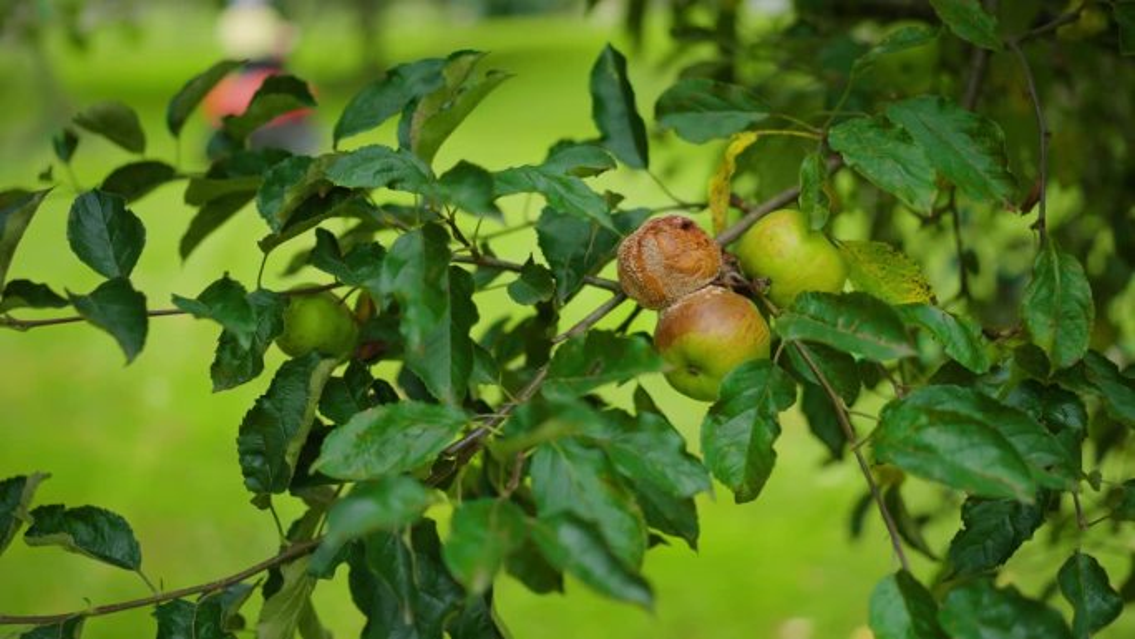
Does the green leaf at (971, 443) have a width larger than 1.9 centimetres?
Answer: yes
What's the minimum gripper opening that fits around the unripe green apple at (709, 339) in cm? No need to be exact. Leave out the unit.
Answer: 6
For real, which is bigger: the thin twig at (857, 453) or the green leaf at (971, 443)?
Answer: thin twig
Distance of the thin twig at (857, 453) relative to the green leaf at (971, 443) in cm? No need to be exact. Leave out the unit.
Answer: 7
